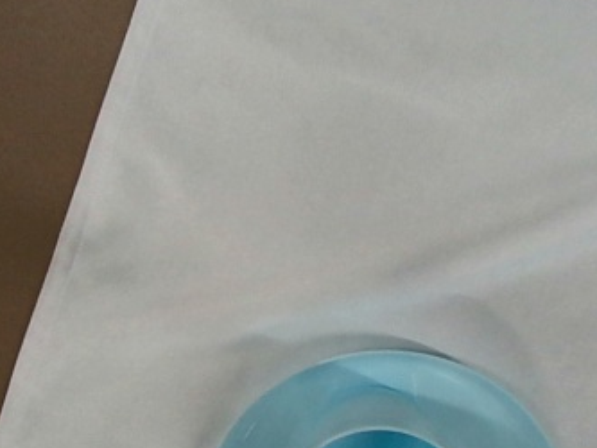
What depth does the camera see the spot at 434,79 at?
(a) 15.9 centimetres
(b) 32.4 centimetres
b

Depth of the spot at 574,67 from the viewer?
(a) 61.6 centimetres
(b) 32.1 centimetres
b

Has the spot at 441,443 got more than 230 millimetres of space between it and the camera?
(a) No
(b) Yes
b

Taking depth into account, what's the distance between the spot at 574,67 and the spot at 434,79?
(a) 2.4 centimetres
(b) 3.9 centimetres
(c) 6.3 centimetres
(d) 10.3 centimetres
c

